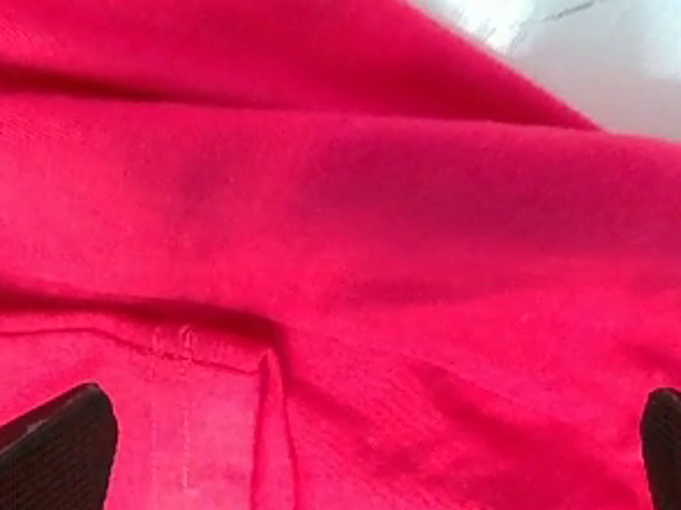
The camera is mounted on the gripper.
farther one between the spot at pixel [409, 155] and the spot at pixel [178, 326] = spot at pixel [178, 326]
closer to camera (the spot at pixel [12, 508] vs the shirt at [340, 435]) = spot at pixel [12, 508]
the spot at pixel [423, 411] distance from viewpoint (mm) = 179
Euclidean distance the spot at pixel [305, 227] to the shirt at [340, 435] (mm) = 47
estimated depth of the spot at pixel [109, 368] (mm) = 180
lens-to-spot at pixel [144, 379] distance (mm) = 180
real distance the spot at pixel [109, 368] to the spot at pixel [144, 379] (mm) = 7
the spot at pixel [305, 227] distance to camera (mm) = 161
